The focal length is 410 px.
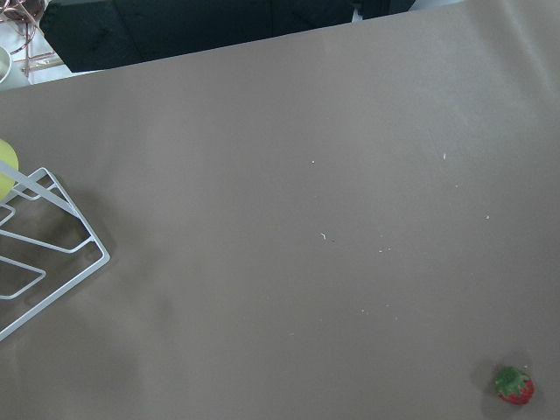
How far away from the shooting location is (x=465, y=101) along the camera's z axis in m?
0.477

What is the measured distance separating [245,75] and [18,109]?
0.900 feet

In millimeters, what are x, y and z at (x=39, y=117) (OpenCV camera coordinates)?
(-285, -112, 481)

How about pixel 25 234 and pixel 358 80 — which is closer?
pixel 25 234

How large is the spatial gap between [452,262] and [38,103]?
506 mm

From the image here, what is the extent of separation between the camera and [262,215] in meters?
0.437

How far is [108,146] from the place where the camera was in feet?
1.533

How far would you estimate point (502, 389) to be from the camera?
1.191ft

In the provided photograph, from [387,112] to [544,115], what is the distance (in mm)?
182

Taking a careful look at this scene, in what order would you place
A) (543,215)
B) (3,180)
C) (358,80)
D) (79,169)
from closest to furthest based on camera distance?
(3,180) < (543,215) < (79,169) < (358,80)

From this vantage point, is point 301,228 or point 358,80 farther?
point 358,80

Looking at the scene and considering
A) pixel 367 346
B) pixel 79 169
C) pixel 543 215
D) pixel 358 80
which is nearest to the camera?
pixel 367 346

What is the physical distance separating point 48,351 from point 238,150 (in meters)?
0.281

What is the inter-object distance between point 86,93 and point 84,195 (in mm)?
134

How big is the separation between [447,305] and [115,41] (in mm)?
511

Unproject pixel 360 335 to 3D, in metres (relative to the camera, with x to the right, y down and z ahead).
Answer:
(0.078, 0.120, 0.397)

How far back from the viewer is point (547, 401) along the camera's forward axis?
375mm

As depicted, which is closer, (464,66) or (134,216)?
(134,216)

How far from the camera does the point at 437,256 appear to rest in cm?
42.0

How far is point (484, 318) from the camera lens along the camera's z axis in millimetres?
399

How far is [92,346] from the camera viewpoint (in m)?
0.399

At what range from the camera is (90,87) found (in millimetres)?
493

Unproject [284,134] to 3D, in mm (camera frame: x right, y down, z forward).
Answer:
(5, -90, 468)
